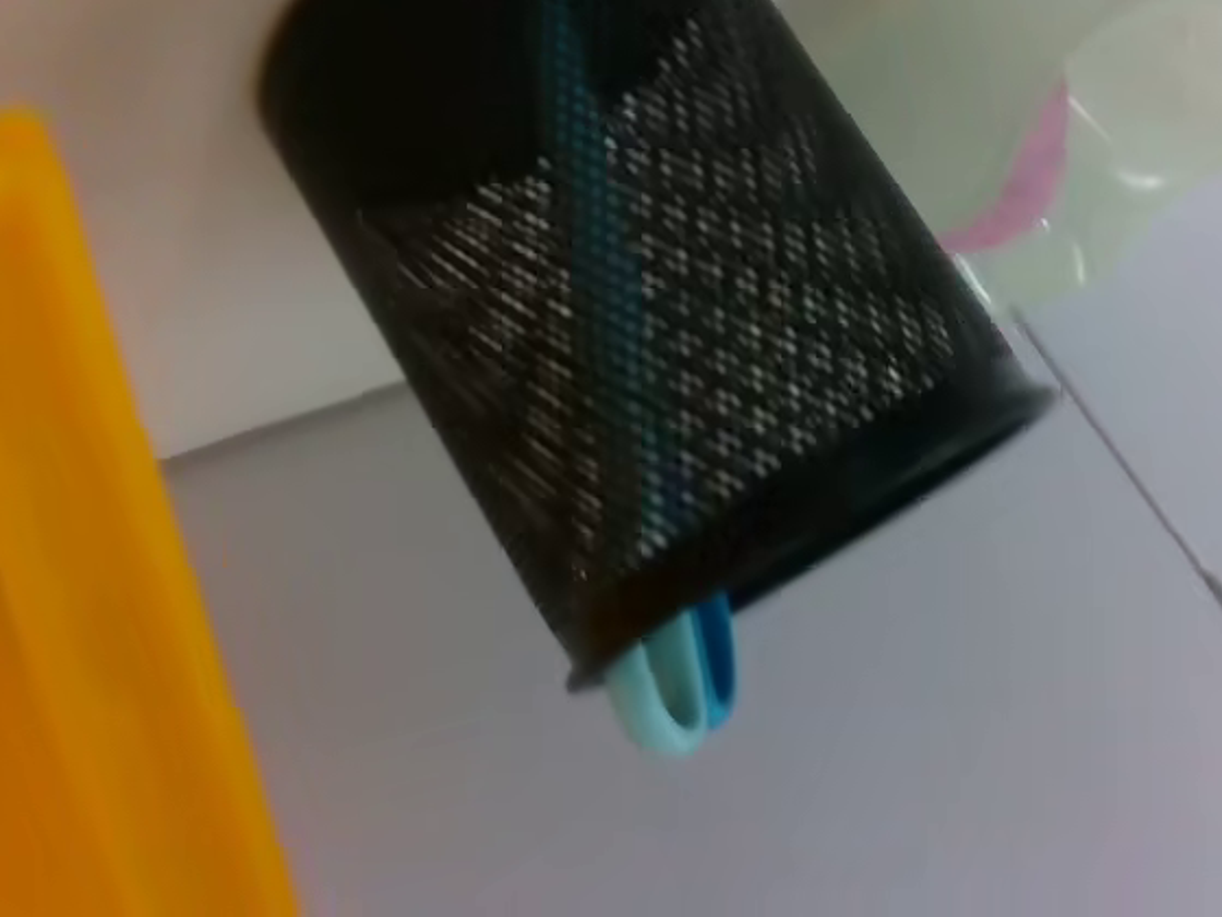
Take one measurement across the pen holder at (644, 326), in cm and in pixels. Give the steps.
Physical span ~ 7.4 cm
Edges: (424, 408), (842, 111)
Apparent span = sqrt((842 - 424)**2 + (408 - 111)**2) = 513 px
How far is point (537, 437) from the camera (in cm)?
17.6
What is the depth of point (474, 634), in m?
0.326
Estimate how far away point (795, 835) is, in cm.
33.7
